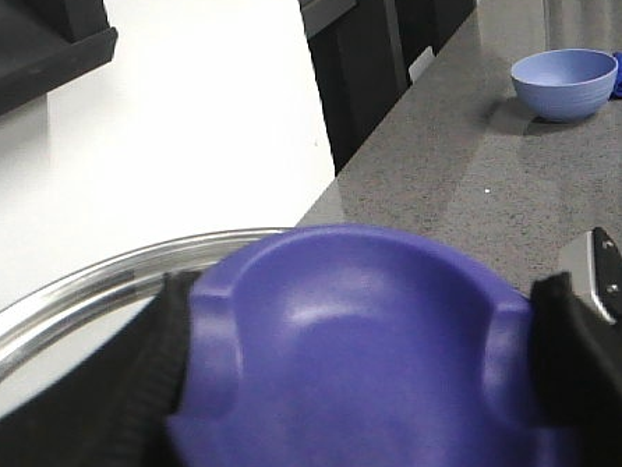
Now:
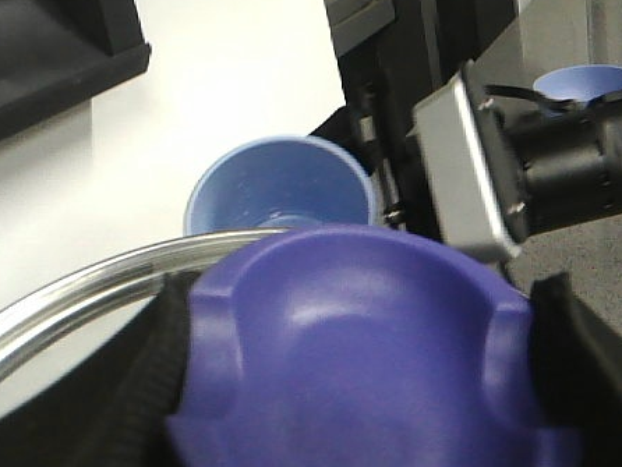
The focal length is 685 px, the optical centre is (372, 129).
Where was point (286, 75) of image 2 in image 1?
[258, 64]
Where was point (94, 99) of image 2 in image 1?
[51, 93]
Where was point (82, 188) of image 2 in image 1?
[41, 194]
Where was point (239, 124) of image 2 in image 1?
[210, 117]
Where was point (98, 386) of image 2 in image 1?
on the gripper
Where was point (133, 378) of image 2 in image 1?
on the gripper
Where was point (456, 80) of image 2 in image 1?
moved
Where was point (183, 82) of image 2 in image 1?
[149, 73]
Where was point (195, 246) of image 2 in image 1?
moved
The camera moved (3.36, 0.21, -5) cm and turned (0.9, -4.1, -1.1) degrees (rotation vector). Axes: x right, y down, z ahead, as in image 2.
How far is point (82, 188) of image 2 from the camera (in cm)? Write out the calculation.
Match in image 1: (41, 194)
Lens distortion: small
Corrected for the turn = (41, 194) rotated by (-0.9, 4.1, 1.1) degrees = (98, 197)
Parallax in x = 98 - 82 = 16 px
Pixels from centre = 98 - 372 = -274 px
Depth = (focal length * move right - pixels from centre * move ahead) / parallax = (685 * 3.36 - (-274) * (-5)) / 16 = (2301.6 - 1370) / 16 = 931.6 / 16 = 58.2 cm
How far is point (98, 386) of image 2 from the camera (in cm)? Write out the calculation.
Match in image 1: it moves with the camera, so can't triangulate
Depth by eye: about 8.5 cm
